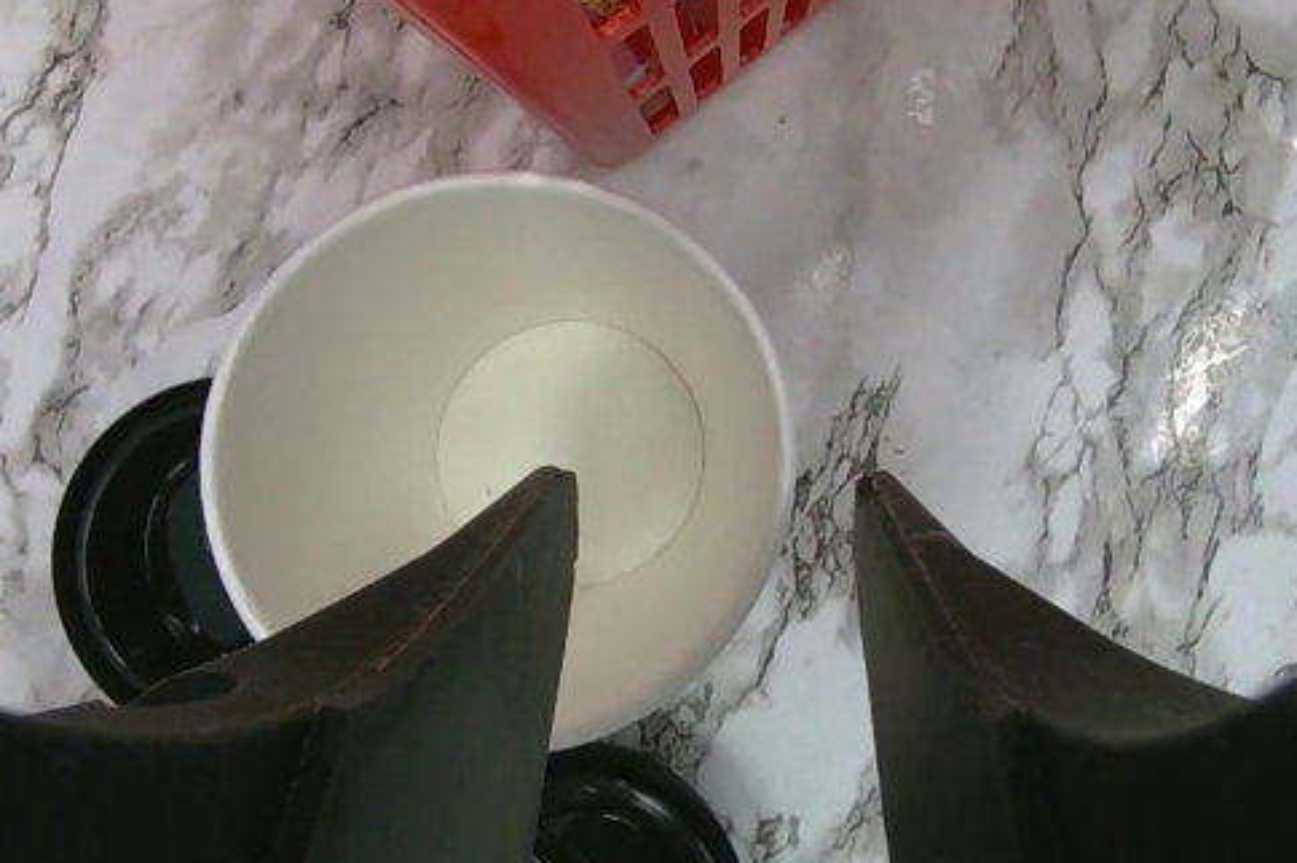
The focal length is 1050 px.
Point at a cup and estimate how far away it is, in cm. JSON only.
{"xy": [486, 328], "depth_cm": 21.0}
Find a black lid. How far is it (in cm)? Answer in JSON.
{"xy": [146, 609], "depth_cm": 26.3}
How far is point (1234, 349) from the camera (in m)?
0.294
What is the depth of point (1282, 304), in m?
0.295
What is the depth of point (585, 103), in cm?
20.7
